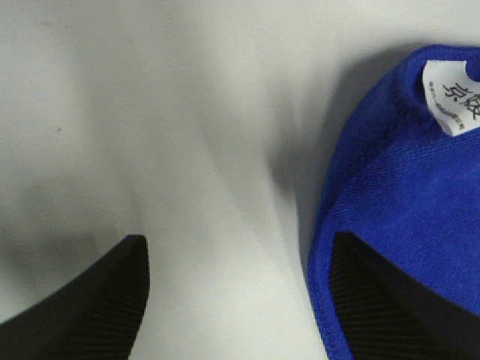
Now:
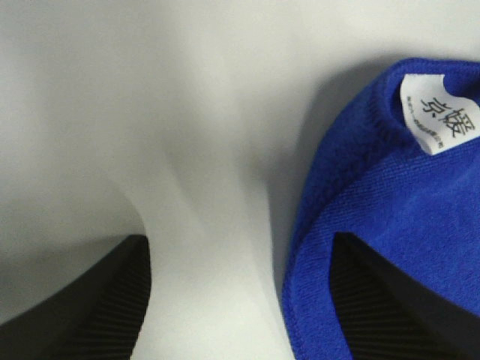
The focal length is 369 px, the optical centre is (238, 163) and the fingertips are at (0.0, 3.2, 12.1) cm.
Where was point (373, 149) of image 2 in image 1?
[393, 127]
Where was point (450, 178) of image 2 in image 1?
[471, 161]
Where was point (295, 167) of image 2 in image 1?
[319, 151]
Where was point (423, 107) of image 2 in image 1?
[445, 92]
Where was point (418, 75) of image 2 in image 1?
[440, 61]
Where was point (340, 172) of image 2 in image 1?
[362, 149]
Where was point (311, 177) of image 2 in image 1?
[336, 156]
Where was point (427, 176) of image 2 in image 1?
[449, 158]
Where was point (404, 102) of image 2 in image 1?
[426, 87]
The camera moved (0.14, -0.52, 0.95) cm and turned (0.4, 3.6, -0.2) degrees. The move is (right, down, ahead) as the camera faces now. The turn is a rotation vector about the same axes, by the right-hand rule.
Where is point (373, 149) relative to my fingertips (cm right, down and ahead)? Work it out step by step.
Same point in image 1: (393, 127)
Lens distortion: small
Without the rotation = (393, 127) rotated by (-0.4, -3.6, 0.2) degrees = (366, 131)
Disparity in y = 131 - 149 = -18 px
Pixels from centre = 131 - 163 = -32 px
Depth = (focal length * move down - pixels from centre * move ahead) / disparity = (369 * (-0.52) - (-32) * 0.95) / (-18) = (-191.88 - (-30.4)) / (-18) = -161.48 / (-18) = 9.0 cm
Right of the camera = (x - centre x) * depth / focal length = (373 - 238) * 9.0 / 369 = 3.3 cm
Down from the camera = (y - centre y) * depth / focal length = (149 - 163) * 9.0 / 369 = -0.3 cm
Offset = (right, down, depth) - fingertips = (3.3, -0.3, 9.0) - (0.0, 3.2, 12.1) = (3.3, -3.5, -3.1) cm
Between the fingers? no
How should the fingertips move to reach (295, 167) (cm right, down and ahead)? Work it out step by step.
Same point in image 1: (319, 151)
Lens distortion: small
Without the rotation = (319, 151) rotated by (-0.4, -3.6, 0.2) degrees = (295, 154)
Disparity in y = 154 - 167 = -13 px
Pixels from centre = 154 - 163 = -9 px
Depth = (focal length * move down - pixels from centre * move ahead) / disparity = (369 * (-0.52) - (-9) * 0.95) / (-13) = (-191.88 - (-8.55)) / (-13) = -183.33 / (-13) = 14.1 cm
Right of the camera = (x - centre x) * depth / focal length = (295 - 238) * 14.1 / 369 = 2.2 cm
Down from the camera = (y - centre y) * depth / focal length = (167 - 163) * 14.1 / 369 = 0.2 cm
Offset = (right, down, depth) - fingertips = (2.2, 0.2, 14.1) - (0.0, 3.2, 12.1) = (2.2, -3.0, 2.0) cm
Between the fingers? no
